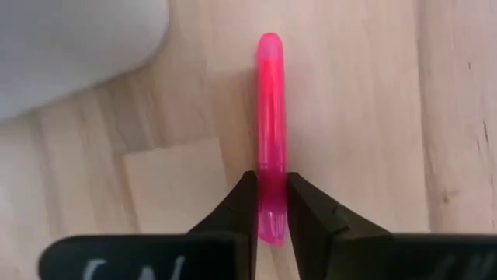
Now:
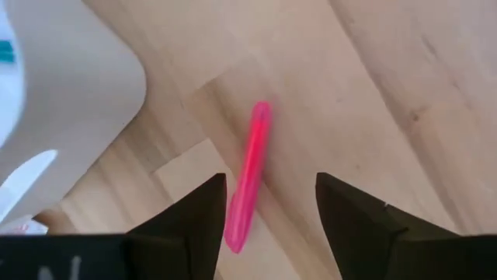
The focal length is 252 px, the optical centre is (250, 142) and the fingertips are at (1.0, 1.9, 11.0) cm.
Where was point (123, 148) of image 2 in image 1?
[90, 105]
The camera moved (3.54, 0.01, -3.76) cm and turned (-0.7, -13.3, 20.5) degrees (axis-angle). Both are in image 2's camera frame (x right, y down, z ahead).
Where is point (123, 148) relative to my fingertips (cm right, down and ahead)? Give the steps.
In image 1: (90, 105)
Lens distortion: small
With the camera's turn undone = (90, 105) rotated by (0.7, 13.3, -20.5) degrees = (159, 149)
Shift in x = 159 - 123 = 36 px
Pixels from centre = 159 - 250 = -91 px
Depth = (focal length · move right - pixels from centre · move ahead) / shift = (252 · 3.54 - (-91) · (-3.76)) / 36 = (892.08 - 342.16) / 36 = 549.92 / 36 = 15.3 cm
Right of the camera = (x - centre x) · depth / focal length = (123 - 250) · 15.3 / 252 = -7.7 cm
Down from the camera = (y - centre y) · depth / focal length = (148 - 142) · 15.3 / 252 = 0.4 cm
From the fingertips = (right, down, depth) - fingertips = (-7.7, 0.4, 15.3) - (1.0, 1.9, 11.0) = (-8.7, -1.5, 4.3) cm
Between the fingers? no
